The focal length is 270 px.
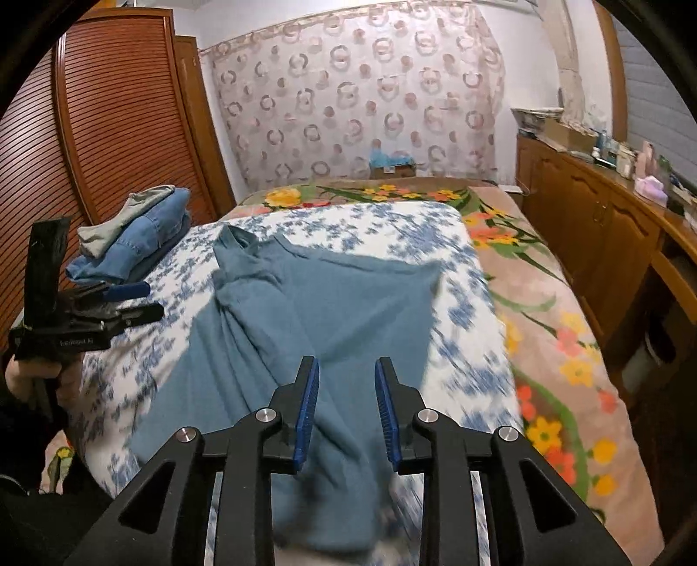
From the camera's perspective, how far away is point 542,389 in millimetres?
417

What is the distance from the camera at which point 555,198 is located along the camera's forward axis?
4.097 ft

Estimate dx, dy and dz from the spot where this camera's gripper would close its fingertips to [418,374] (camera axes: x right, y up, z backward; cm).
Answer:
(5.0, -1.8, -6.1)

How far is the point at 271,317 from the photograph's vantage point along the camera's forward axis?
0.239 metres

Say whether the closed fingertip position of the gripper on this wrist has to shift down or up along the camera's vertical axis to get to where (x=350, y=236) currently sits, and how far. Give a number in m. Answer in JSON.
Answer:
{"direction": "up", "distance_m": 0.122}

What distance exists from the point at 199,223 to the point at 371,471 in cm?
147.7

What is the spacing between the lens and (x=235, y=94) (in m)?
1.705

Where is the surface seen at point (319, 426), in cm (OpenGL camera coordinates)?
(-1.8, -7.9, -15.7)

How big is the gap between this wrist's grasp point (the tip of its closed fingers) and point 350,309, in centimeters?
12.8

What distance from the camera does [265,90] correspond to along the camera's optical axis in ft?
5.483

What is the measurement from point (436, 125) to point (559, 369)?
6.333 feet

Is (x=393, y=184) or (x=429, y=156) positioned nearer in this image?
(x=393, y=184)

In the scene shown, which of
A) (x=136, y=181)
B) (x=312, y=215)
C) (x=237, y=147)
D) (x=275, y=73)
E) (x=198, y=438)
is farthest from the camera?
(x=237, y=147)

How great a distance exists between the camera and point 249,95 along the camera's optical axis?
67.28 inches

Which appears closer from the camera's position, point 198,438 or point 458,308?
point 198,438

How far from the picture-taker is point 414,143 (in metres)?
1.818

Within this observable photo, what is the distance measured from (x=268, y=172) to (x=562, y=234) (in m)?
2.315

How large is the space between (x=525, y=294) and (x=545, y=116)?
1.615m

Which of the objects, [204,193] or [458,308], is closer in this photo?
[458,308]

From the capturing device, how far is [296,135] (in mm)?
1922

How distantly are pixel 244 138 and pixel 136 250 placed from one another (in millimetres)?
2177

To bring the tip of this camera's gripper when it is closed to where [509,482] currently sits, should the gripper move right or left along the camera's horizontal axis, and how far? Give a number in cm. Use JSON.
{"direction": "right", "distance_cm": 4.0}

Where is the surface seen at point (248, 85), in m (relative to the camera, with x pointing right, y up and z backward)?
(-0.824, 1.768, -1.644)

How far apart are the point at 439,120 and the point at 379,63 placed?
633mm

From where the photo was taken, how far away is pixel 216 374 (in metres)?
0.199

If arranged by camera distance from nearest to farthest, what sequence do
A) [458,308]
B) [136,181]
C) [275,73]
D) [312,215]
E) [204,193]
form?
1. [458,308]
2. [312,215]
3. [136,181]
4. [204,193]
5. [275,73]

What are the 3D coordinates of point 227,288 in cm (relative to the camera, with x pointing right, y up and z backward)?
(-13.1, 1.1, -27.8)
